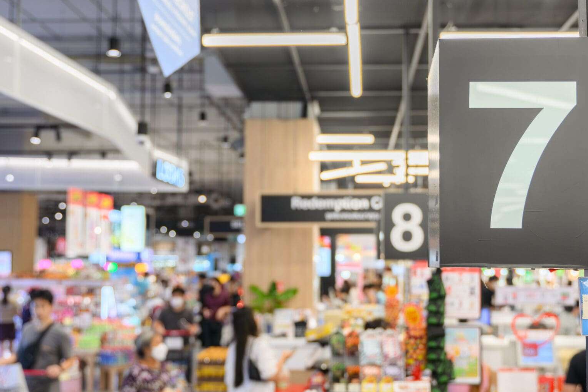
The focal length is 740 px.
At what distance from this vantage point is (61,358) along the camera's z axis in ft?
21.4

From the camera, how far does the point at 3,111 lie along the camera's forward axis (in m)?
17.3

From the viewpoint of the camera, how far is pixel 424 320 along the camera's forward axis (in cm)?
573

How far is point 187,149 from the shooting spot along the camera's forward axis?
24.1 meters

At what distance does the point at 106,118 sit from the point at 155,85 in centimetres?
481

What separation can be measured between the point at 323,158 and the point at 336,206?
0.65 metres

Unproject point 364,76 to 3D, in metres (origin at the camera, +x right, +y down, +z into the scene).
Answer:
(1.02, -1.74, 10.64)

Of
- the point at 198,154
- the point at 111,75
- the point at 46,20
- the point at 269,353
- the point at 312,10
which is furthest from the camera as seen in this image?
the point at 198,154

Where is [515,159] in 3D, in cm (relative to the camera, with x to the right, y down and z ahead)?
(66, -11, 222)

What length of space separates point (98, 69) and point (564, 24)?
353 inches

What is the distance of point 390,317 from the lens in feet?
28.7

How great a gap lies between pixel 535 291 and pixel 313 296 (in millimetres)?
4490

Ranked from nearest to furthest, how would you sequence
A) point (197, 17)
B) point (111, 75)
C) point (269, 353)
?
1. point (197, 17)
2. point (269, 353)
3. point (111, 75)

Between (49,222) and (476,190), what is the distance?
161ft

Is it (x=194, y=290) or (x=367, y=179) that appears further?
(x=194, y=290)

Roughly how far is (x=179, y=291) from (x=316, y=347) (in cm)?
296

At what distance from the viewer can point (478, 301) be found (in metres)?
6.31

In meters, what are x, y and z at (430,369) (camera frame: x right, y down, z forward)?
(0.99, 1.26, 5.42)

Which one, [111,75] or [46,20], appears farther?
[111,75]

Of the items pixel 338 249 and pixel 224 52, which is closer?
pixel 224 52

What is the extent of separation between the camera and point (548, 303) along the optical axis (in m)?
14.2

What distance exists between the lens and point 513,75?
2252mm

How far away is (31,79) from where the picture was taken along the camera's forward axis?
313 inches
